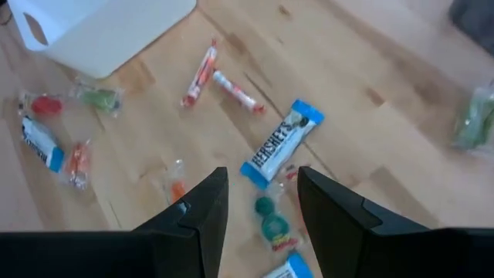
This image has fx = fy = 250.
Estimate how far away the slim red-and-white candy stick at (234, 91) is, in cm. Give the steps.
True span ≈ 7.2 cm
Edge pixels: (213, 74), (263, 113)
Apparent span = √((263 - 213)² + (113 - 74)²) = 63 px
Distance = focal length × true span / apparent span = 250 × 7.2 / 63 = 28.6 cm
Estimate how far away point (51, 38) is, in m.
0.304
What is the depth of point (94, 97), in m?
0.321
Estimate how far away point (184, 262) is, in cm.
4.6
